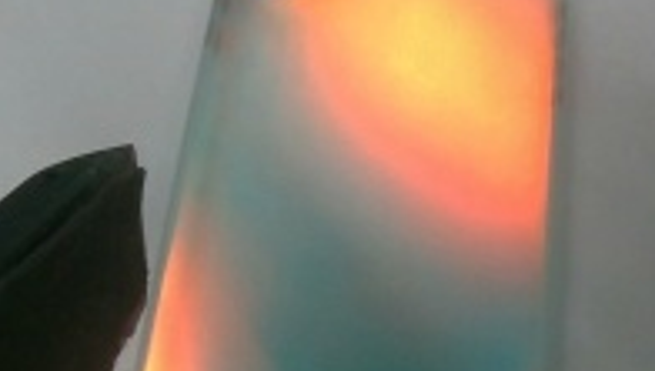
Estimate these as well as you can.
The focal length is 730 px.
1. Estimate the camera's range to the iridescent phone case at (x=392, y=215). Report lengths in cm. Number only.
14.8
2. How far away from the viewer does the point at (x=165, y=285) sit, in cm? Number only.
14.7
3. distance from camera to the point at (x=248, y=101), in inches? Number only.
6.1
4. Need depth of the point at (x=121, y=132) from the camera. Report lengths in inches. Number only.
6.1
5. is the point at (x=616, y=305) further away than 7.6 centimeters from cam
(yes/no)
yes
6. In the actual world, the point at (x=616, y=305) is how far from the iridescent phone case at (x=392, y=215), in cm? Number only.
4.7
